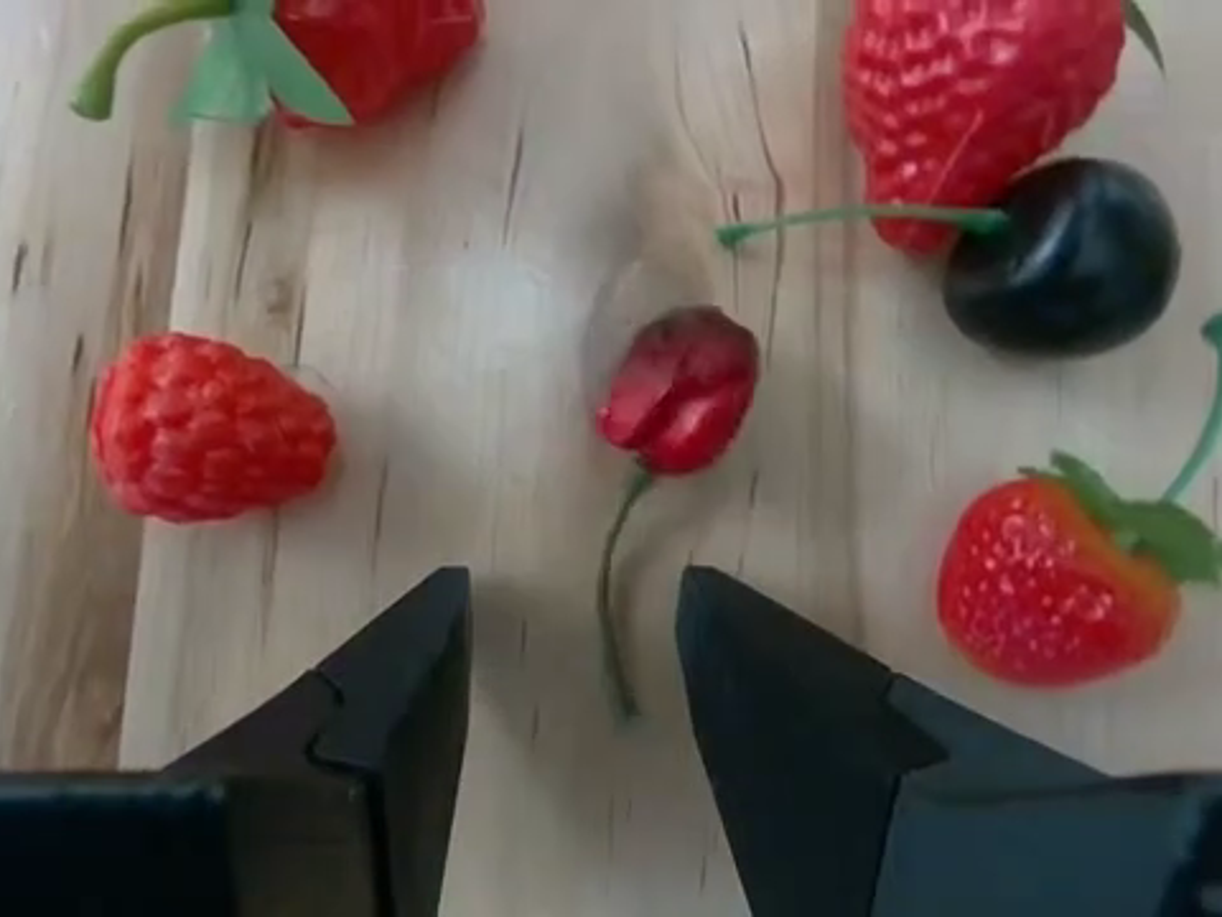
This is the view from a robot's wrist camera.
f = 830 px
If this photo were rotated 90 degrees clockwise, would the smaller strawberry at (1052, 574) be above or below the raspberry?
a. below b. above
a
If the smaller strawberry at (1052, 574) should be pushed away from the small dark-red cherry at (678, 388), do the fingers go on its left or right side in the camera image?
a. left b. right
a
